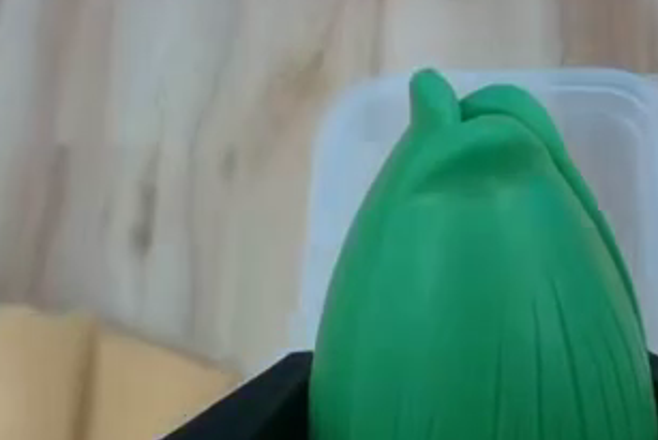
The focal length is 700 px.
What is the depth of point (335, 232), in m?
0.232
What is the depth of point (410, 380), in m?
0.072
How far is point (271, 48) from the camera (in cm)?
30.9
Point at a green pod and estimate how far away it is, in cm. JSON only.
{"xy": [485, 421], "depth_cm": 7.1}
